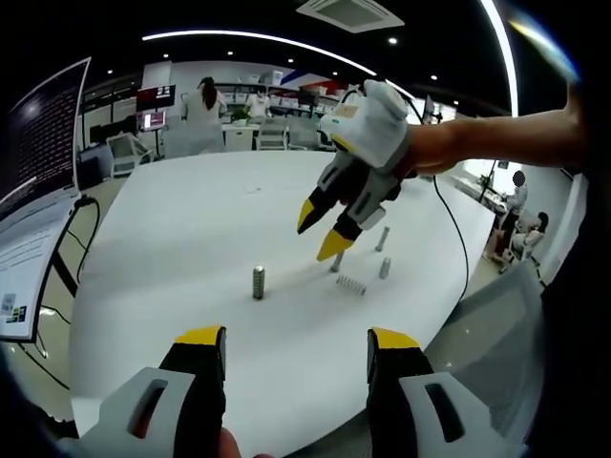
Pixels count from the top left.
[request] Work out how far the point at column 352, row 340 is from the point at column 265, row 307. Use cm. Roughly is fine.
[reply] I'd say 13 cm.
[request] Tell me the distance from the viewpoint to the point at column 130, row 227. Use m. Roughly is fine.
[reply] The depth is 0.36 m.
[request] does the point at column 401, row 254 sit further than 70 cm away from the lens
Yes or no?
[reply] No
